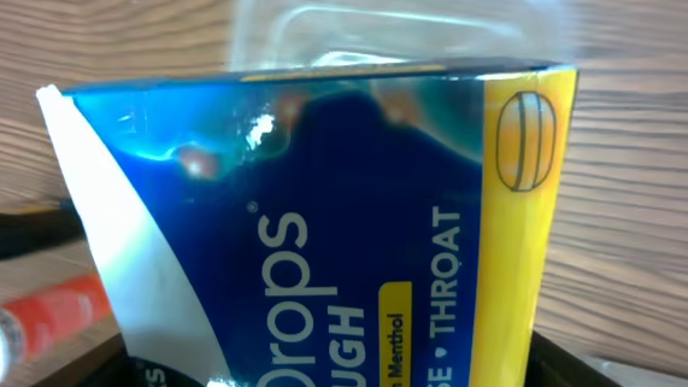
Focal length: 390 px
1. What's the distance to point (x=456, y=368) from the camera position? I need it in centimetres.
6.5 centimetres
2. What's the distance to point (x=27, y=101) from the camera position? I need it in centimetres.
29.0 centimetres
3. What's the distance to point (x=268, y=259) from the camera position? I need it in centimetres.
6.0 centimetres
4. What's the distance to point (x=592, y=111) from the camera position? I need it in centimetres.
23.4 centimetres
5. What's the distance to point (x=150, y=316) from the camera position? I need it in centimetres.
6.5 centimetres
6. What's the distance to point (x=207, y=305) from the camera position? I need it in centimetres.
6.3 centimetres
